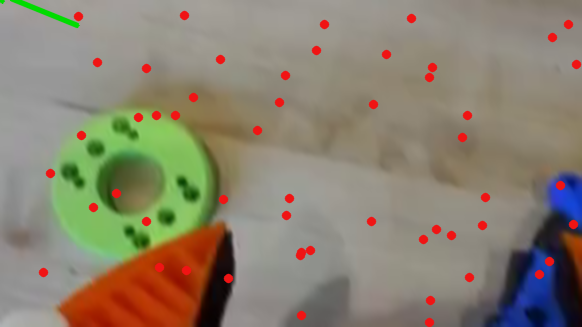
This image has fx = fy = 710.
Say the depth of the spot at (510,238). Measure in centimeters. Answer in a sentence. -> The camera is 42.0cm from the spot at (510,238).
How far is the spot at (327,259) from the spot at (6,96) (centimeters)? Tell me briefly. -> Around 21.8cm.
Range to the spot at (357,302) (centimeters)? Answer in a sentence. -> The camera is 41.5cm from the spot at (357,302).
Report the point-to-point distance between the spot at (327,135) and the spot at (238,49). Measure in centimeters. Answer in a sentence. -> It's about 7.9cm.
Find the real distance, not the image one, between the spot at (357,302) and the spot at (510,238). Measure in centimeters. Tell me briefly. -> 10.2cm
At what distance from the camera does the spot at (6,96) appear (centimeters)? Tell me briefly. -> Looks like 45.9cm.
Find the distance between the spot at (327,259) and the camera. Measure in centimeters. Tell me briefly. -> Maybe 42.3cm.
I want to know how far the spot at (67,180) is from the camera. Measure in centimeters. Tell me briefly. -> 42.3cm or so.
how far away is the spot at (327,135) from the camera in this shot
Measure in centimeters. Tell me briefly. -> Looks like 44.3cm.
